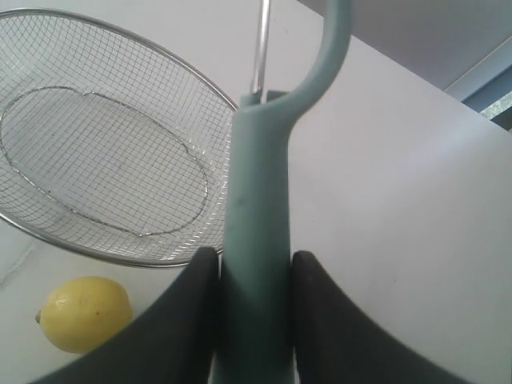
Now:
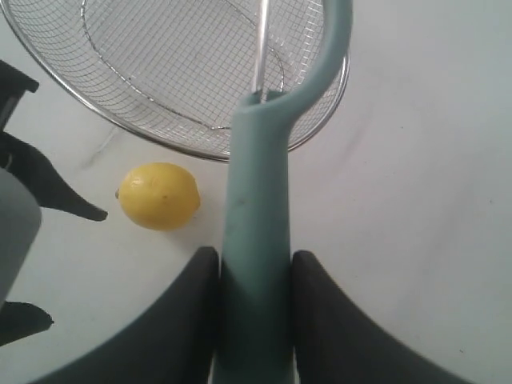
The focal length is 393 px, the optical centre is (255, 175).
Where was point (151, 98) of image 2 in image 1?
[74, 210]
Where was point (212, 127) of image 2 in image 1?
[140, 234]
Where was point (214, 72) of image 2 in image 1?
[140, 180]
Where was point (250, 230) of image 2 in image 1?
moved
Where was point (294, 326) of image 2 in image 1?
on the gripper
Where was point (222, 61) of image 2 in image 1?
[147, 170]
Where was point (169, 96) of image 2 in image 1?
[93, 206]
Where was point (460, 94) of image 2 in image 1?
[355, 190]
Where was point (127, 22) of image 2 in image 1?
[48, 137]
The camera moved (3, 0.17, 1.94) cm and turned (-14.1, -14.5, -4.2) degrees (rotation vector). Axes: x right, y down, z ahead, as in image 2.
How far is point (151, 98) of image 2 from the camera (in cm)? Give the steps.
Match in image 1: (74, 210)
Lens distortion: small
Corrected for the turn = (74, 210) rotated by (14.1, 14.5, 4.2) degrees = (185, 104)
Disparity in x = 185 − 151 = 34 px
Pixels from centre = 185 − 255 = -70 px
Depth = (focal length × move right − pixels from centre × move ahead) / disparity = (393 × 3 − (-70) × 1.94) / 34 = (1179 − (-135.8)) / 34 = 1314.8 / 34 = 38.7 cm
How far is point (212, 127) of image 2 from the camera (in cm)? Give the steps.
Match in image 1: (140, 234)
Lens distortion: small
Corrected for the turn = (140, 234) rotated by (14.1, 14.5, 4.2) degrees = (243, 131)
Disparity in x = 243 − 212 = 31 px
Pixels from centre = 243 − 255 = -12 px
Depth = (focal length × move right − pixels from centre × move ahead) / disparity = (393 × 3 − (-12) × 1.94) / 31 = (1179 − (-23.28)) / 31 = 1202.28 / 31 = 38.8 cm
